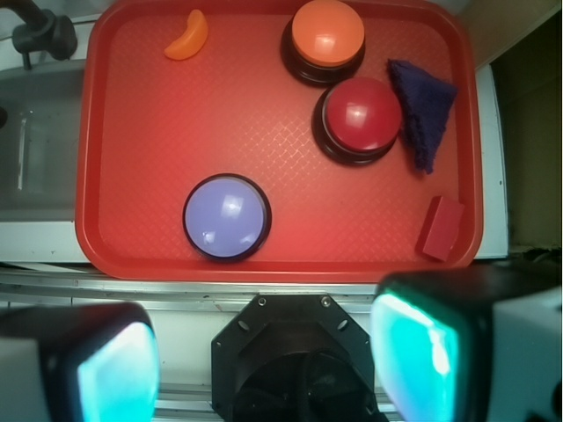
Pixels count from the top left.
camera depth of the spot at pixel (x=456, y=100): 29.5 cm.
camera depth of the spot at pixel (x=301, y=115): 29.3 cm.
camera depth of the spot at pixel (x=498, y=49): 25.3 cm.
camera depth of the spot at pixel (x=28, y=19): 24.2 cm.
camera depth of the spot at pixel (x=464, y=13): 28.4 cm.
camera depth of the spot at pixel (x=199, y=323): 28.0 cm.
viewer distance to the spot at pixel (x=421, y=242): 28.6 cm.
